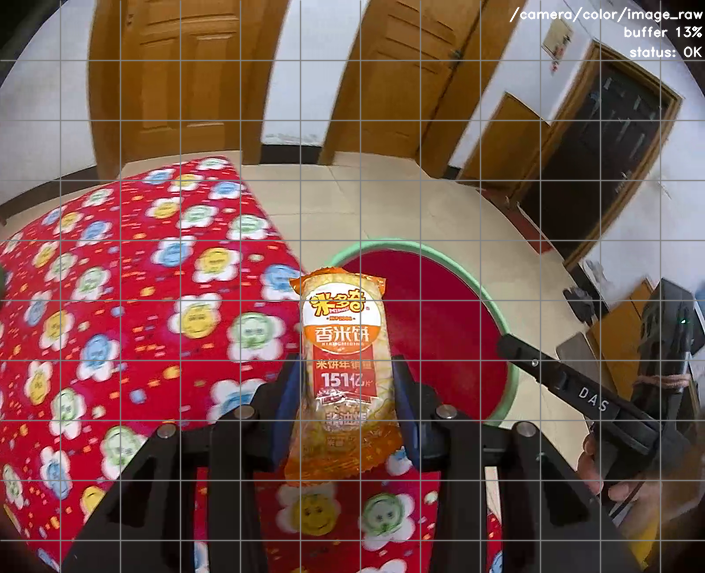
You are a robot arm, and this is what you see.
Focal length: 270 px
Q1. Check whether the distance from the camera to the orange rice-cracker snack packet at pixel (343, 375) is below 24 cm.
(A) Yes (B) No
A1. A

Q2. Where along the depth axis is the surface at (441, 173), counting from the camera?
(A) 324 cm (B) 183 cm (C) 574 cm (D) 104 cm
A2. B

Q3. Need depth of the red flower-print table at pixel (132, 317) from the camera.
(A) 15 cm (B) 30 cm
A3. A

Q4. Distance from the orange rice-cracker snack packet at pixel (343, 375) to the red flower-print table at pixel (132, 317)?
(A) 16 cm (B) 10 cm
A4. A

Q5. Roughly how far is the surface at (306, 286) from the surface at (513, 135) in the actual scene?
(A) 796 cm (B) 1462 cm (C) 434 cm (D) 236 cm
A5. D

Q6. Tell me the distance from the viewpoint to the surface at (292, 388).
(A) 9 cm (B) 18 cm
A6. A

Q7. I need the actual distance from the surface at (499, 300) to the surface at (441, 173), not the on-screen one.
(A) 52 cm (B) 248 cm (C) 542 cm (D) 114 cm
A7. D

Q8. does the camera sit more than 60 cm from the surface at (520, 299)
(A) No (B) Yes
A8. B

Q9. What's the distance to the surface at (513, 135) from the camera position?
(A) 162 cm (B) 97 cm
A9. A

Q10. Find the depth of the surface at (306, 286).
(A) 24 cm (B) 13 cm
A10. B

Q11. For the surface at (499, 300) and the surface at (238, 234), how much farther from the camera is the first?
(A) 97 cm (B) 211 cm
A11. A

